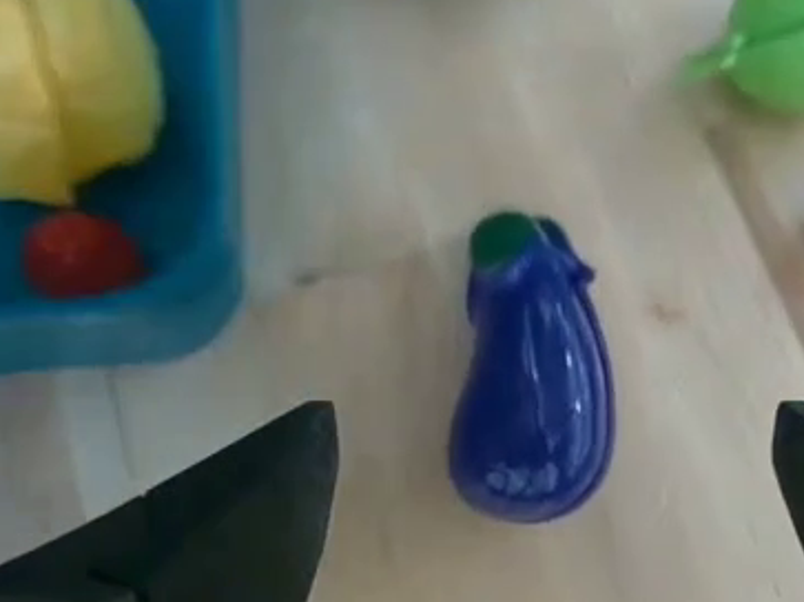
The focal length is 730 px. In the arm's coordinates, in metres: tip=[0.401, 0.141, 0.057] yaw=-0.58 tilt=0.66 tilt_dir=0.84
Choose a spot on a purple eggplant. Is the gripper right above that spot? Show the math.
Purple eggplant: pixel (530, 401)
Going straight down, the gripper lands at: (536, 458)
Error right in the picture ≈ 0.000 m
Error up in the picture ≈ 0.012 m
Picture right, in the arm's axes = (cos(yaw), sin(yaw)) = (cos(-0.58), sin(-0.58)) = (0.836, -0.548)
Picture up, in the arm's axes = (-sin(yaw), cos(yaw)) = (0.548, 0.836)
Move = error right * picture right + error up * picture up = 0.000 * (0.836, -0.548) + 0.012 * (0.548, 0.836) = (0.007, 0.010) m
New position = tip + move = (0.401, 0.141) + (0.007, 0.010) = (0.408, 0.151) m
Length of the move = sqrt(0.007^2 + 0.010^2) = 0.012 m
Lined up (within 0.02 m)? 0.012 < 0.02, so yes
